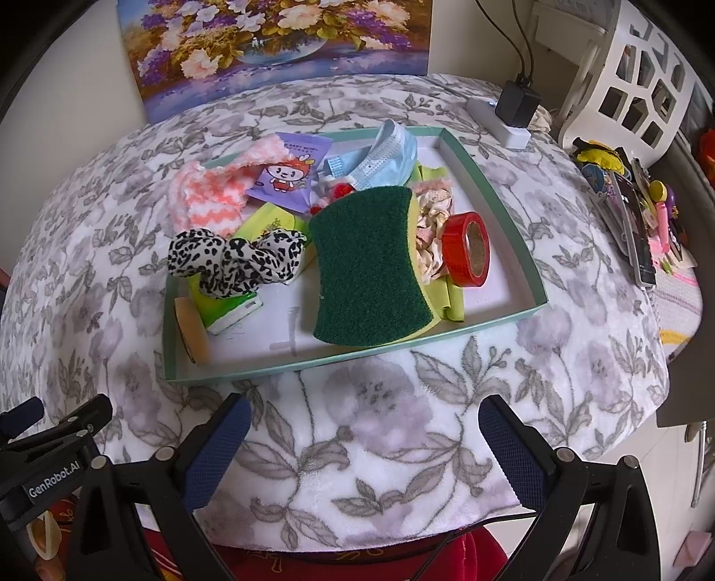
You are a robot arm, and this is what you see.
distance from camera to the spot at pixel (406, 305): 6 in
the spot at pixel (456, 344) camera distance: 8 in
depth of the spot at pixel (153, 317): 8 in
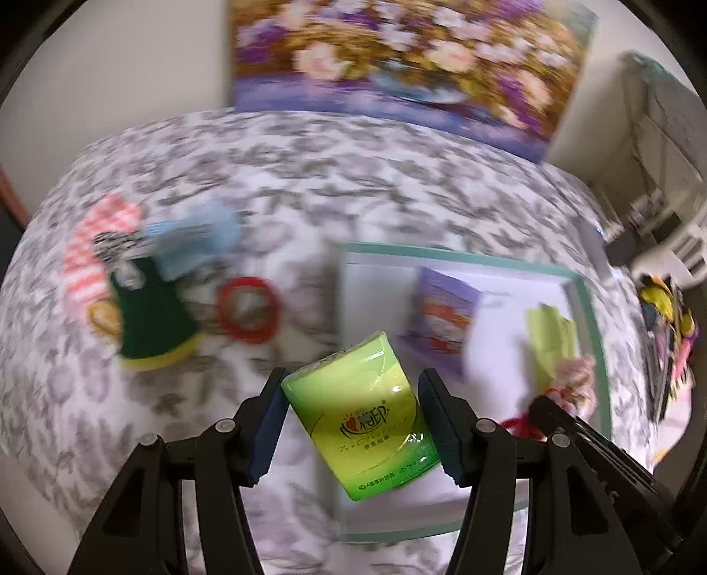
distance from camera to the spot at pixel (218, 433): 3 in
the spot at pixel (229, 363) camera distance: 8 in
depth of the spot at pixel (520, 348): 9 in
